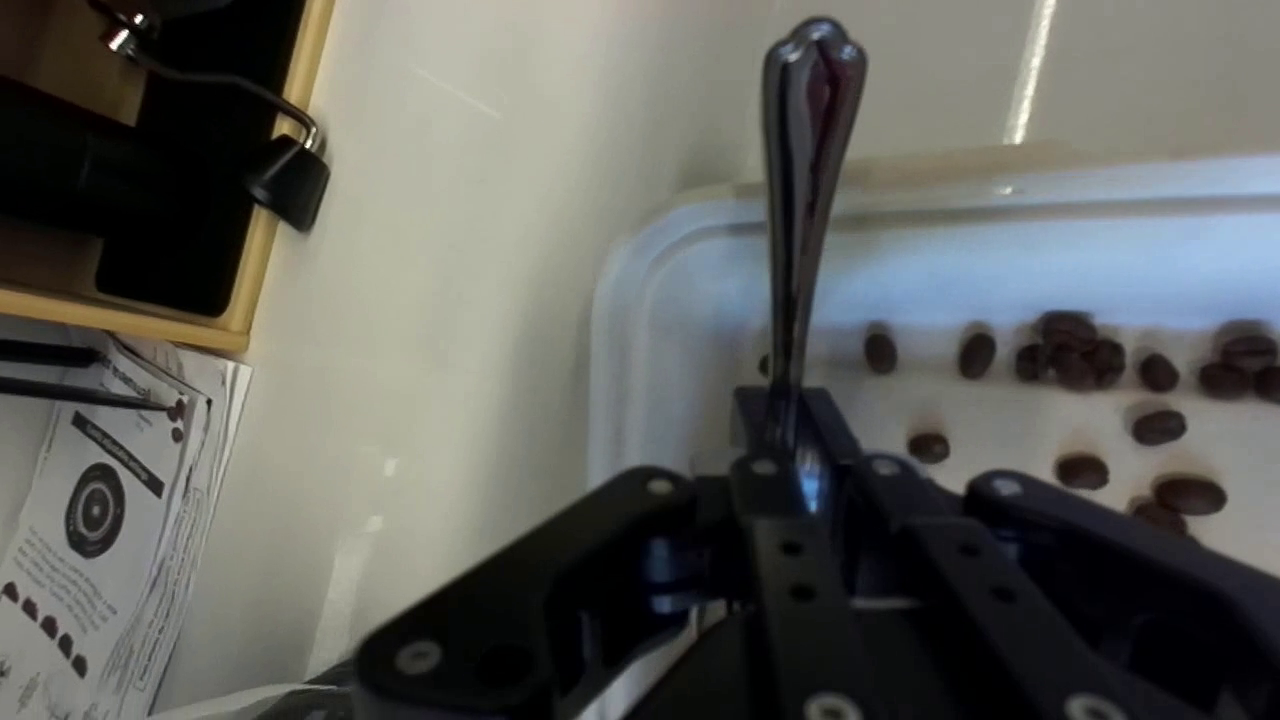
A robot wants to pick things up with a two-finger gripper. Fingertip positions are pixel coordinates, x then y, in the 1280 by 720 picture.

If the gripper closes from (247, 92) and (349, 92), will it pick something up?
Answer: No

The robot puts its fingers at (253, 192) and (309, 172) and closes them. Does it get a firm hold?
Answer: Yes

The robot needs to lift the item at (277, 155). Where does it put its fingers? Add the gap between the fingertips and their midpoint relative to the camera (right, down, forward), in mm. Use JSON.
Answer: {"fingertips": [[229, 174], [329, 186]], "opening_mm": 61, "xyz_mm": [-153, -76, 306]}

